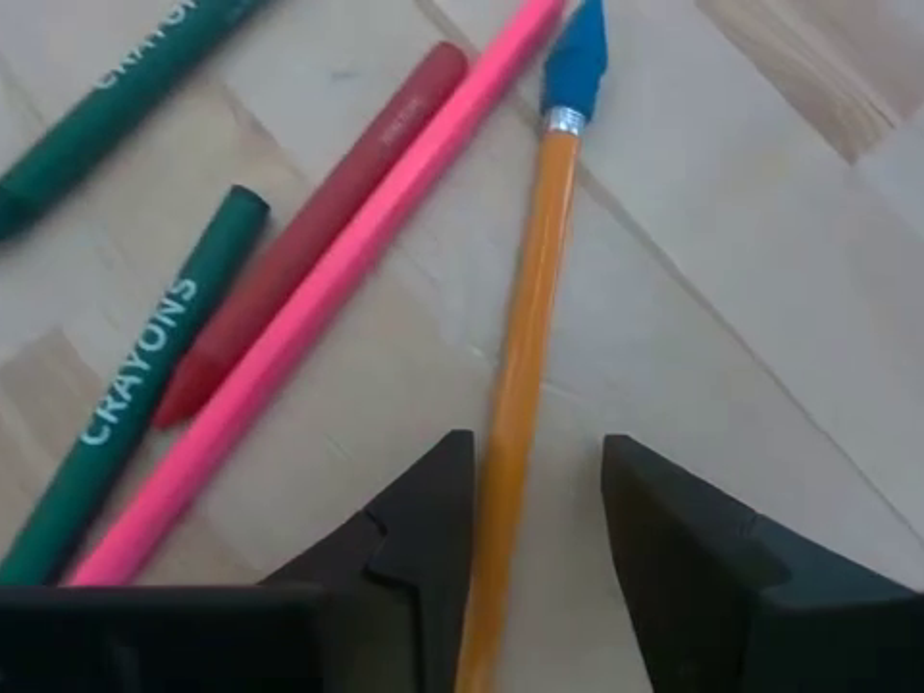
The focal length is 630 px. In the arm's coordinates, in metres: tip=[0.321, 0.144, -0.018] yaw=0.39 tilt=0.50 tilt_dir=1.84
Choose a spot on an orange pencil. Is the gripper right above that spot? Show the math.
Orange pencil: at (578, 56)
Spot straight below the gripper: (538, 457)
Error right in the picture ~ 0.008 m
Error up in the picture ~ 0.075 m
Picture right, in the arm's axes = (cos(yaw), sin(yaw)) = (cos(0.39), sin(0.39)) = (0.925, 0.380)
Picture up, in the arm's axes = (-sin(yaw), cos(yaw)) = (-0.380, 0.925)
Move = error right * picture right + error up * picture up = 0.008 * (0.925, 0.380) + 0.075 * (-0.380, 0.925) = (-0.021, 0.072) m
Target = tip + move = (0.321, 0.144) + (-0.021, 0.072) = (0.300, 0.216) m
Distance to move = sqrt((-0.021)**2 + 0.072**2) = 0.075 m
Lined up (within 0.02 m)? 0.075 >= 0.02, so no
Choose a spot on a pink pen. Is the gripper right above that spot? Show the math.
Pink pen: at (193, 461)
Spot straight below the gripper: (538, 457)
Error right in the picture ~ -0.059 m
Error up in the picture ~ -0.001 m
Picture right, in the arm's axes = (cos(yaw), sin(yaw)) = (cos(0.39), sin(0.39)) = (0.925, 0.380)
Picture up, in the arm's axes = (-sin(yaw), cos(yaw)) = (-0.380, 0.925)
Move = error right * picture right + error up * picture up = -0.059 * (0.925, 0.380) + (-0.001) * (-0.380, 0.925) = (-0.054, -0.023) m
Target = tip + move = (0.321, 0.144) + (-0.054, -0.023) = (0.267, 0.121) m
Distance to move = sqrt((-0.054)**2 + (-0.023)**2) = 0.059 m
Lined up (within 0.02 m)? 0.059 >= 0.02, so no
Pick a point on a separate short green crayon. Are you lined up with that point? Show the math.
Separate short green crayon: at (68, 507)
Spot straight below the gripper: (538, 457)
Error right in the picture ~ -0.078 m
Error up in the picture ~ -0.009 m
Picture right, in the arm's axes = (cos(yaw), sin(yaw)) = (cos(0.39), sin(0.39)) = (0.925, 0.380)
Picture up, in the arm's axes = (-sin(yaw), cos(yaw)) = (-0.380, 0.925)
Move = error right * picture right + error up * picture up = -0.078 * (0.925, 0.380) + (-0.009) * (-0.380, 0.925) = (-0.069, -0.038) m
Target = tip + move = (0.321, 0.144) + (-0.069, -0.038) = (0.252, 0.106) m
Distance to move = sqrt((-0.069)**2 + (-0.038)**2) = 0.079 m
Lined up (within 0.02 m)? 0.079 >= 0.02, so no
